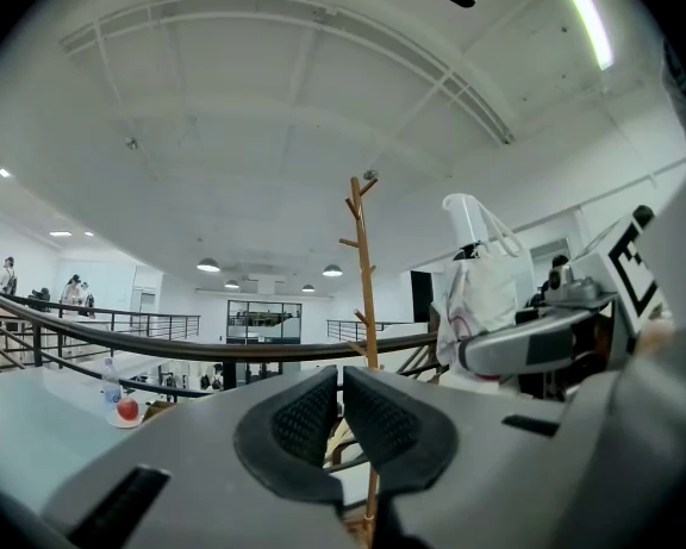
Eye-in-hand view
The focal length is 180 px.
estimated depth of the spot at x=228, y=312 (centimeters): 608.6
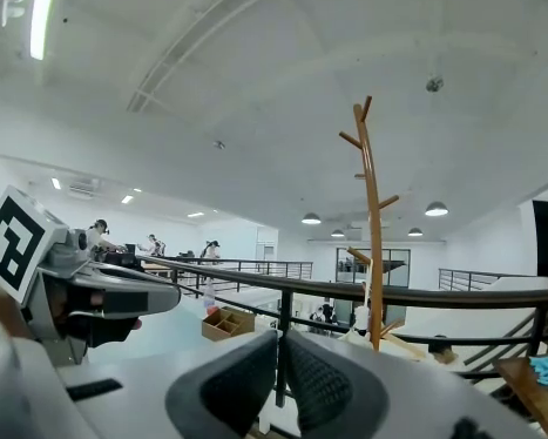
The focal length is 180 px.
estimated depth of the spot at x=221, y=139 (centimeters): 364.1
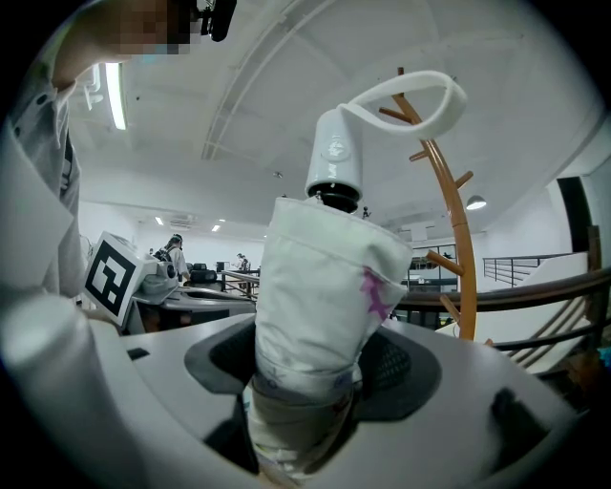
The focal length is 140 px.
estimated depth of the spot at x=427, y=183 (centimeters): 330.4
